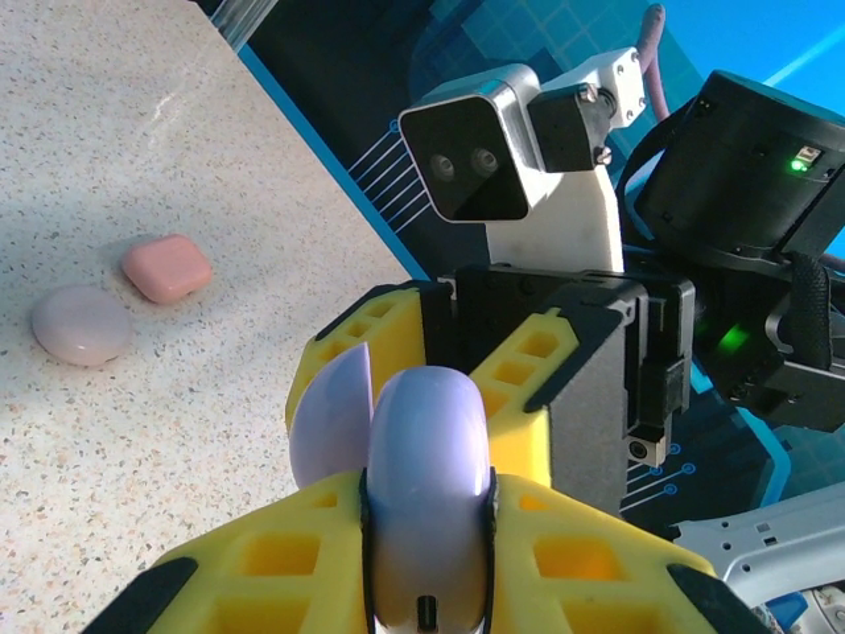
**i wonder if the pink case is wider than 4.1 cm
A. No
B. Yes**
B

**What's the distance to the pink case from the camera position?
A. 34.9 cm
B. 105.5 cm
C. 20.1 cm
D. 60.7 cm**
A

